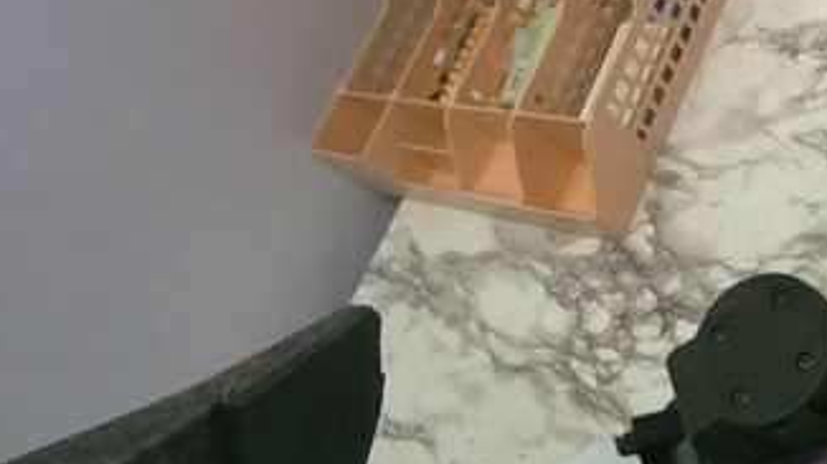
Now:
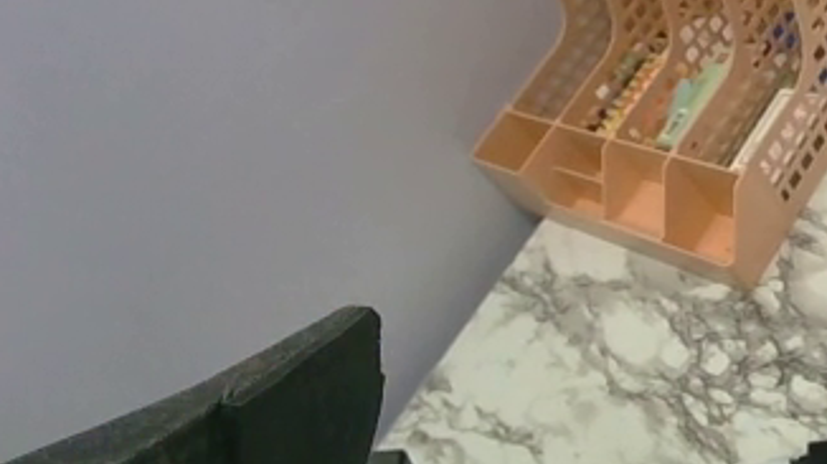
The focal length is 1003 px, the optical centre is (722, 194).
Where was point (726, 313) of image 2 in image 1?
[601, 266]
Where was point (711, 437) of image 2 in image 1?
[603, 398]
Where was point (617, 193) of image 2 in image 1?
[469, 161]
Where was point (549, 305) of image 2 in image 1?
[420, 289]
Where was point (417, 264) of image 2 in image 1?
[273, 271]
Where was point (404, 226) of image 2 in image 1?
[250, 234]
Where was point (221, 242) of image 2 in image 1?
[41, 288]
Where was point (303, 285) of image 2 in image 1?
[147, 316]
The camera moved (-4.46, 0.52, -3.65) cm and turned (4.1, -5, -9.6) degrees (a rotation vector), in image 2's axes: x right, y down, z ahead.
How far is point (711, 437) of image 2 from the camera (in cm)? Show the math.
Same point in image 1: (603, 398)
Lens distortion: small
Without the rotation = (603, 398) rotated by (-4.1, 5, 9.6) degrees = (651, 456)
Shift in x = 651 − 711 = -60 px
Pixels from centre = 651 − 722 = -71 px
Depth = (focal length × move right − pixels from centre × move ahead) / shift = (1003 × (-4.46) − (-71) × (-3.65)) / (-60) = (-4473.38 − 259.15) / (-60) = -4732.53 / (-60) = 78.9 cm
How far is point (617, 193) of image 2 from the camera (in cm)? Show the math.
Same point in image 1: (469, 161)
Lens distortion: small
Without the rotation = (469, 161) rotated by (-4.1, 5, 9.6) degrees = (563, 199)
Shift in x = 563 − 617 = -54 px
Pixels from centre = 563 − 722 = -159 px
Depth = (focal length × move right − pixels from centre × move ahead) / shift = (1003 × (-4.46) − (-159) × (-3.65)) / (-54) = (-4473.38 − 580.35) / (-54) = -5053.73 / (-54) = 93.6 cm
